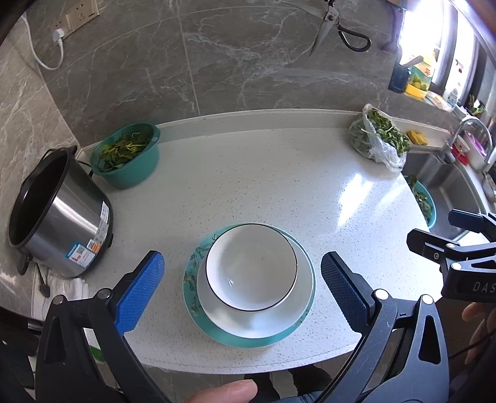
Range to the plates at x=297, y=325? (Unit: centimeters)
It's about 22.2cm away.

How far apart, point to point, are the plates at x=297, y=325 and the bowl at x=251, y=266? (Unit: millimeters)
I get 113mm.

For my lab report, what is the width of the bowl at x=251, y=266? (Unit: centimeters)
Probably around 11.4cm.

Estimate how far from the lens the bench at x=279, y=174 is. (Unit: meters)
It's about 0.441m away.

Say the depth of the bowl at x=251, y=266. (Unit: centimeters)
Approximately 25.9cm.

